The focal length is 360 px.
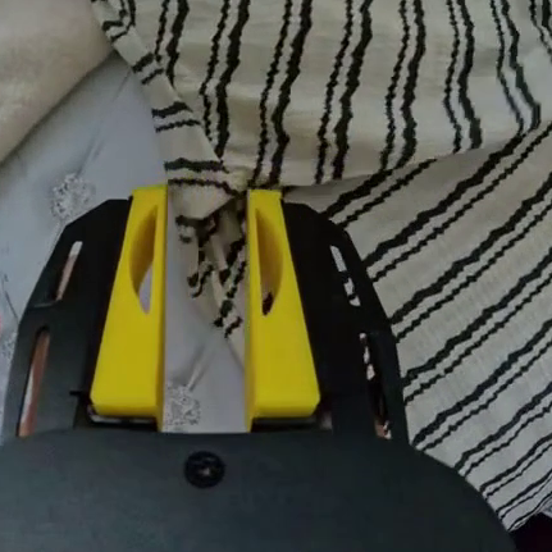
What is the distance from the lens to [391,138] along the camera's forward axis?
0.181 meters

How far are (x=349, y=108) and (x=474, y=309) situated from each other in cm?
13.6

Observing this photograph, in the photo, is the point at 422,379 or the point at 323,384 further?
the point at 422,379

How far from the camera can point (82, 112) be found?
21.1 centimetres

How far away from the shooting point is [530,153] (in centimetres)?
18.5

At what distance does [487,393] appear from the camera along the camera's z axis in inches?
7.95

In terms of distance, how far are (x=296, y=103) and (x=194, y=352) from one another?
16.1cm

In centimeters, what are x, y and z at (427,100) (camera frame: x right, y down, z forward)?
(8.9, -9.3, 17.9)

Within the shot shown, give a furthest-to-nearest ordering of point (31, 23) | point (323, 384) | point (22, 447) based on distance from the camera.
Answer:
point (31, 23)
point (323, 384)
point (22, 447)

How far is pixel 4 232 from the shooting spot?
23.1cm

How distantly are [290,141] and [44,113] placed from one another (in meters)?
0.184

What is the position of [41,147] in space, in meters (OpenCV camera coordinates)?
(-0.175, -0.090, 0.218)

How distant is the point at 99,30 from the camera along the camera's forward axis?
178 mm

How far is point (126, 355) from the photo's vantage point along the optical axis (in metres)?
0.071

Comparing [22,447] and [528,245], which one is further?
[528,245]

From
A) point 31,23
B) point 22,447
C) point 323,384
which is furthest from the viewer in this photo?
point 31,23

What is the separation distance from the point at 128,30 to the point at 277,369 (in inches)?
8.22

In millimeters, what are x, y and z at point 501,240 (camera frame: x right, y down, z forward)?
(134, -14, 194)

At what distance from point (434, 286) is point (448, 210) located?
1.71 inches

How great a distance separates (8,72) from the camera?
18.0 centimetres

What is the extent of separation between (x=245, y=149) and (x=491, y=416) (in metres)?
0.221

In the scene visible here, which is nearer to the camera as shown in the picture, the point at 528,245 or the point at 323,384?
the point at 323,384

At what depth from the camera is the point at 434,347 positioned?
0.205m
